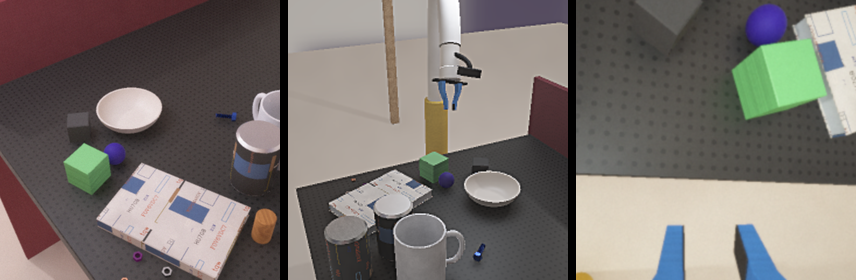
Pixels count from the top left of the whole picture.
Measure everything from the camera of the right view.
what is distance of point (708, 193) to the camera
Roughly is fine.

From where the picture was taken, point (708, 193) is about 94 cm away.

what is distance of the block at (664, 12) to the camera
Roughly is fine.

From where the picture was taken, the block at (664, 12) is about 19 cm away.

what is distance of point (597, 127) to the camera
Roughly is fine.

From where the picture was taken, point (597, 127) is about 20 cm away.

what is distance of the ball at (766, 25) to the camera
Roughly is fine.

From where the picture was taken, the ball at (766, 25) is about 24 cm away.

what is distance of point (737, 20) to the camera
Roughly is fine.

From where the picture was taken, point (737, 20) is about 27 cm away.

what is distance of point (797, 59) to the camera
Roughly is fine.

From where the picture was taken, point (797, 59) is about 23 cm away.

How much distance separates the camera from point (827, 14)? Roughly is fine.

In this image, the depth of point (827, 14) is roughly 30 cm.

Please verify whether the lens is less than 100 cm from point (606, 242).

yes

